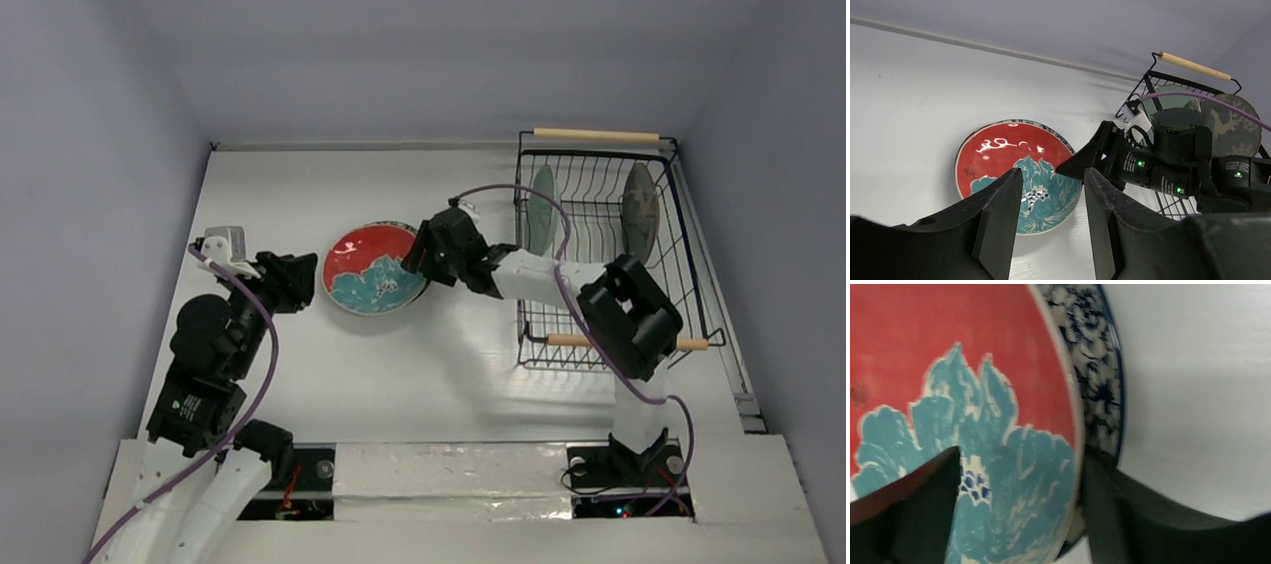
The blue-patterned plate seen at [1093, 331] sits 6.2 centimetres from the gripper's fingertips.
